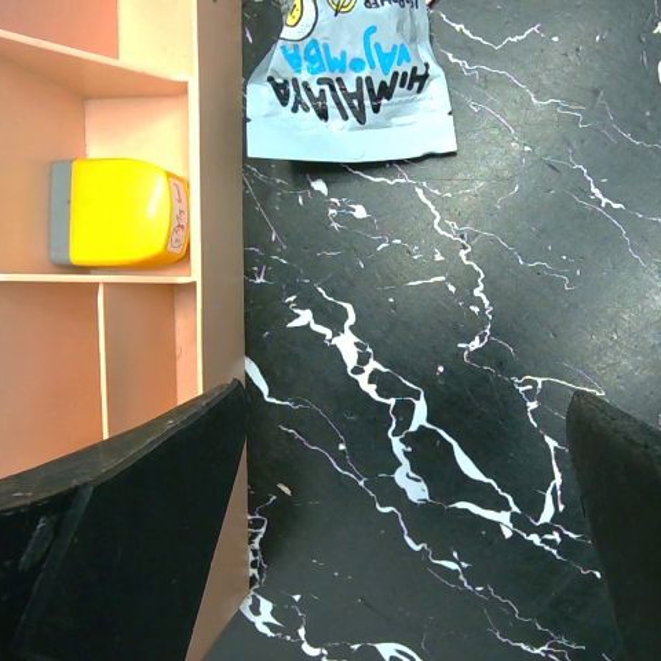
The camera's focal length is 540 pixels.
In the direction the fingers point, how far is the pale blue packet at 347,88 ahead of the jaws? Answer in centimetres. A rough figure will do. around 15 centimetres
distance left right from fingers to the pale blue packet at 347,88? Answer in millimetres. left by 26 millimetres
